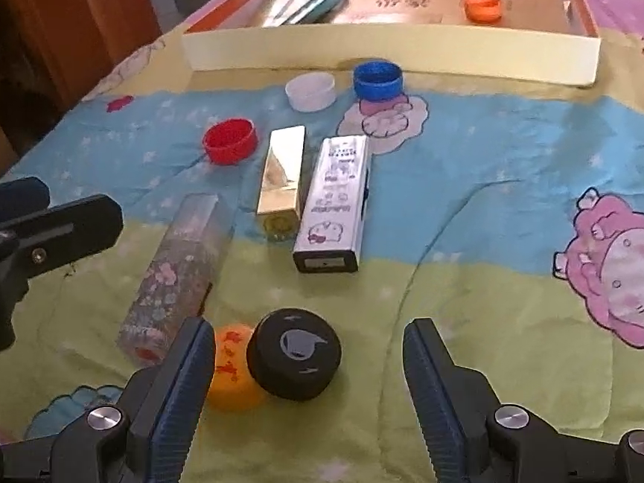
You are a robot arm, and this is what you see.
<question>If this photo were turned upside down, which would then appear lower in it: the red cap seen at [231, 141] or the orange cap seen at [231, 389]?
[A] the red cap
[B] the orange cap</question>
<answer>A</answer>
<question>Suppose the photo is turned upside down. Does the red cap seen at [231, 141] end up nearer the top than the black cap seen at [293, 356]?
[A] yes
[B] no</question>
<answer>B</answer>
